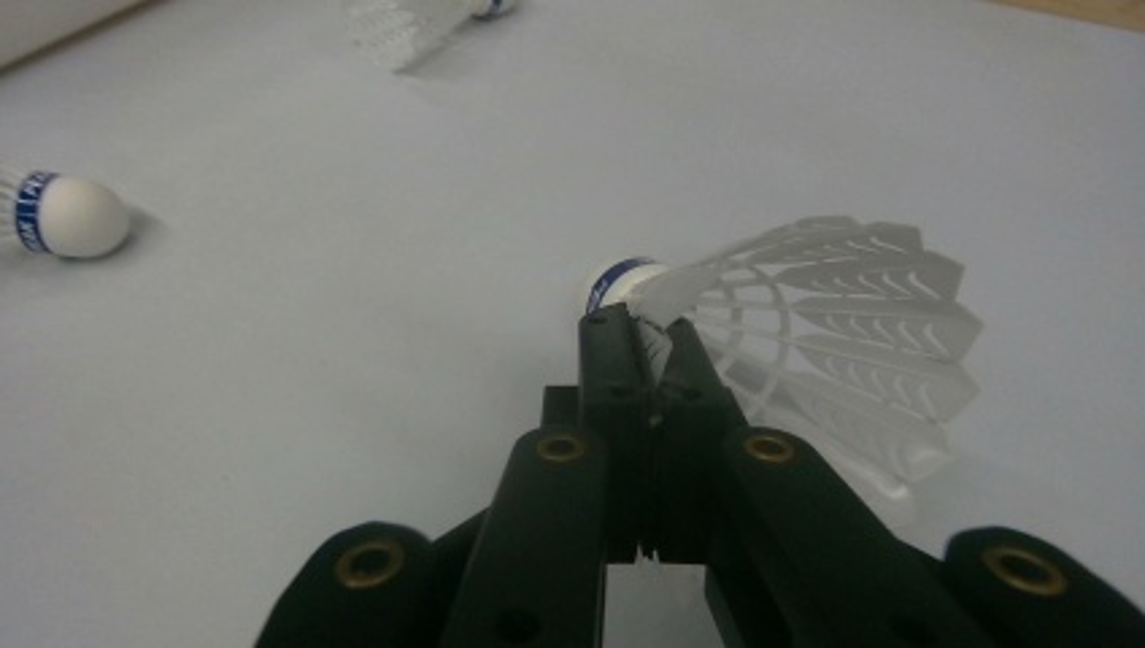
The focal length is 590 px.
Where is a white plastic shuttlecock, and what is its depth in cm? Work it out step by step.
Location: (66, 217)
Edge pixels: (56, 254), (68, 177)
Size in pixels = √((68 - 56)² + (254 - 177)²) = 78 px
True size ≈ 2.5 cm
Depth = focal length · true size / size in pixels = 590 · 2.5 / 78 = 18.9 cm
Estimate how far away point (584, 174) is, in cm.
22.5
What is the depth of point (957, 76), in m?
0.265
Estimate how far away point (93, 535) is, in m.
0.143
